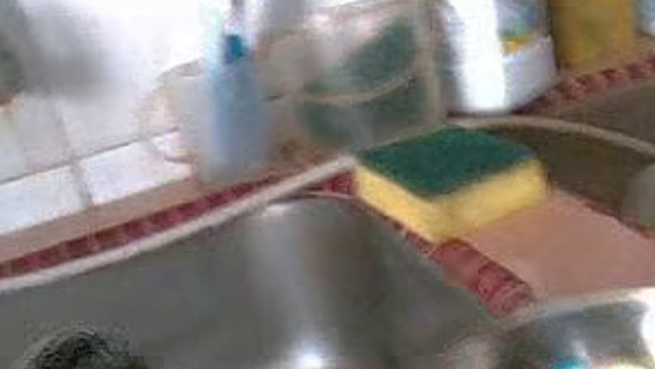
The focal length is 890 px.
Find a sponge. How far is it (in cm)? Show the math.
Position in the image: (453, 180)
Edge pixels: (373, 205), (536, 158)
Size in pixels = sqrt((536 - 373)**2 + (205 - 158)**2) = 170 px
Real size ~ 9.2 cm
Distance from the camera = focal length * real size / size in pixels = 890 * 9.2 / 170 = 48.2 cm
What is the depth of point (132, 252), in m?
0.561
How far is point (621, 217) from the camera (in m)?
0.415
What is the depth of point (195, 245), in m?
0.576
